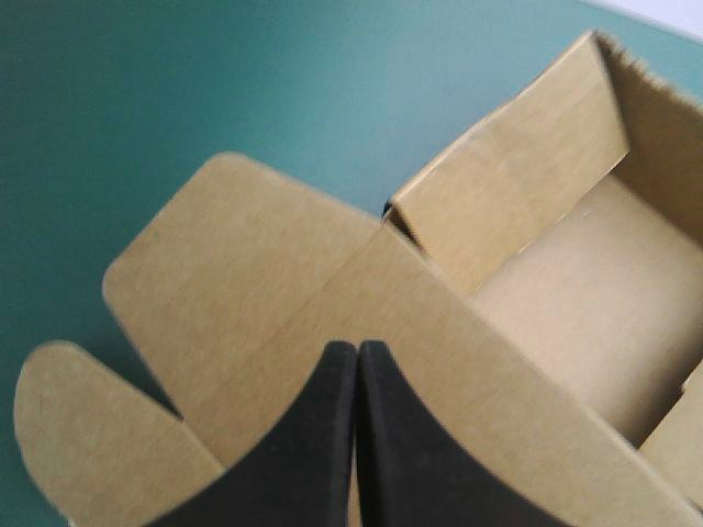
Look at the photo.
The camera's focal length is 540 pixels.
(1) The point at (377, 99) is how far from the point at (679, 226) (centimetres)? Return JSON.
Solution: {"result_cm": 25.8}
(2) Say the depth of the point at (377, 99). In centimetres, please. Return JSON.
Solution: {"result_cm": 46.4}
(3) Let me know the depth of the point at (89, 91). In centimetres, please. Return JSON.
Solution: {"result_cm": 44.5}
